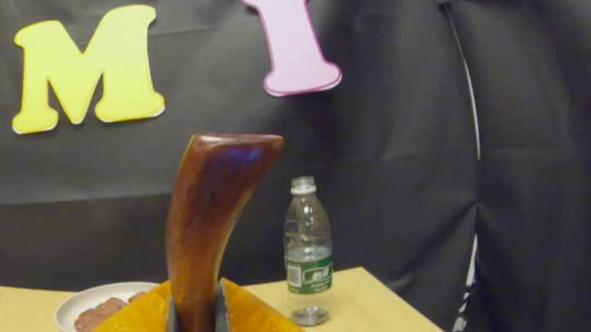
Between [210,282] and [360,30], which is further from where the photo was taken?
[360,30]

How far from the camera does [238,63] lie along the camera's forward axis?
0.709 meters

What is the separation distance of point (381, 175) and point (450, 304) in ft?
1.653

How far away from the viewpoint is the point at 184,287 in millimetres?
111

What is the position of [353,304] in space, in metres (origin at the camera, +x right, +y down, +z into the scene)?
(0.100, 0.234, 0.485)

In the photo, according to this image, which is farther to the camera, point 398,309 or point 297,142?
point 297,142

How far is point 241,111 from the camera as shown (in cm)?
70.9

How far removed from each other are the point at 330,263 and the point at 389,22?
66.1 centimetres

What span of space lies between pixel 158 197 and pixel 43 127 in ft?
1.045

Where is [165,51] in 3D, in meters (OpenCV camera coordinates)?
(-0.275, -0.287, 0.681)

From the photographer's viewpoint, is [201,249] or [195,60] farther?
[195,60]

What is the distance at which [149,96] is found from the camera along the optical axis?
67.1 centimetres

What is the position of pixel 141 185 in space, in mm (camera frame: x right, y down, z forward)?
(-314, 49, 661)

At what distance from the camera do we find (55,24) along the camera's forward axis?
602 mm

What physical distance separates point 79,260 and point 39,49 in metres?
0.567

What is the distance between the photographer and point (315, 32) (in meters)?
0.738

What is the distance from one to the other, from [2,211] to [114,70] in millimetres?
456

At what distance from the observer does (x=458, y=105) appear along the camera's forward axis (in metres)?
0.799

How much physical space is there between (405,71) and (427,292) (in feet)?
2.082

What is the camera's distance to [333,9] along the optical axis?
74.4 cm

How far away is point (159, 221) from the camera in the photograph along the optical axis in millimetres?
670

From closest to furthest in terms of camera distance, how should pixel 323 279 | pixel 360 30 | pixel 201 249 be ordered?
1. pixel 201 249
2. pixel 323 279
3. pixel 360 30

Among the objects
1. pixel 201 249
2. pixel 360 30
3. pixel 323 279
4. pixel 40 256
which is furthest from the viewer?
pixel 360 30
